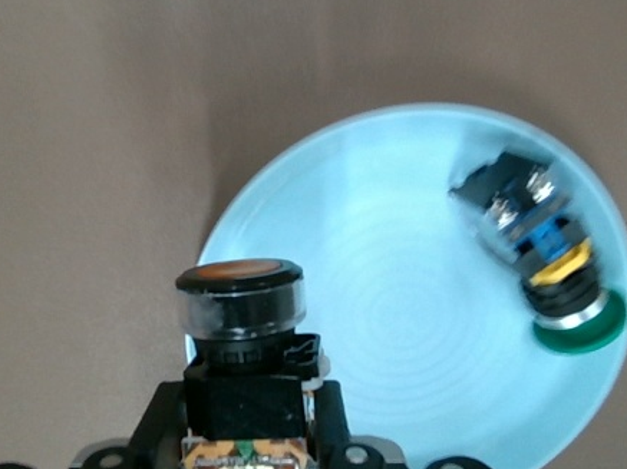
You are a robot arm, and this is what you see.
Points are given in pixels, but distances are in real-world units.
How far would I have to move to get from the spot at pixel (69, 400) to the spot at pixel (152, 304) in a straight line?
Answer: Roughly 6.1 cm.
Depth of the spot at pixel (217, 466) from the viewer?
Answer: I'd say 14.1 cm.
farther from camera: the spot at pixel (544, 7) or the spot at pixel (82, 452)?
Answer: My answer is the spot at pixel (82, 452).
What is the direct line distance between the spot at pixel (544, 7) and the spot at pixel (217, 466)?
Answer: About 19.6 cm apart.
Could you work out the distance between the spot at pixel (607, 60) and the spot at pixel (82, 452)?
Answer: 27.5 cm
